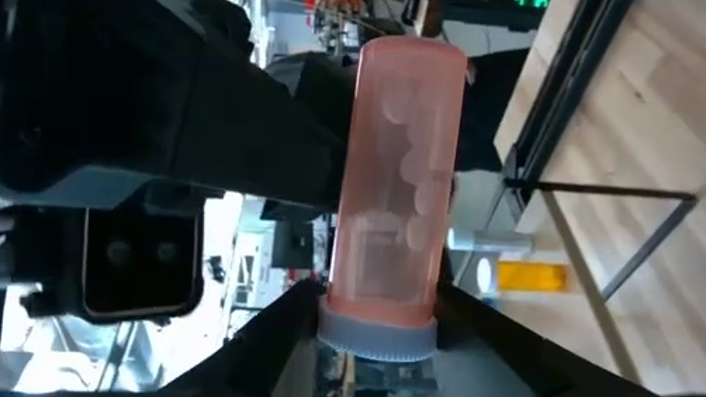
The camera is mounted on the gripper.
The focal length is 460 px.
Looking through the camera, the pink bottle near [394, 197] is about 3.7in away.
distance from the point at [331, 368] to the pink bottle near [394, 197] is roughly 158.4in
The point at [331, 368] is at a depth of 151.1in.
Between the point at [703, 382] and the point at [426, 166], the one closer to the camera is the point at [426, 166].
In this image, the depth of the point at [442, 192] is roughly 3.7in.
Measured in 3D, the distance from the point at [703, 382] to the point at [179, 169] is 19.2in.
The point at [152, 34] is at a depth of 3.3in.
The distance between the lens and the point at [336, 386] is 150.7in.
